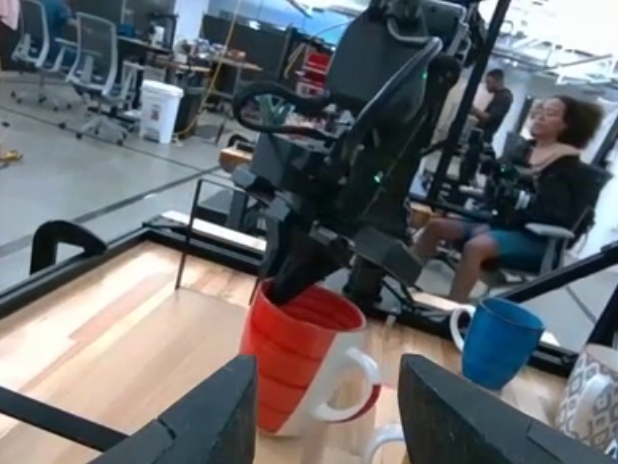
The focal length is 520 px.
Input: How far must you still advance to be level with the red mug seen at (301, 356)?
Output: 9.2 in forward.
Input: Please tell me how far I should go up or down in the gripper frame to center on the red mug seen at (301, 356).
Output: 4.6 in down.
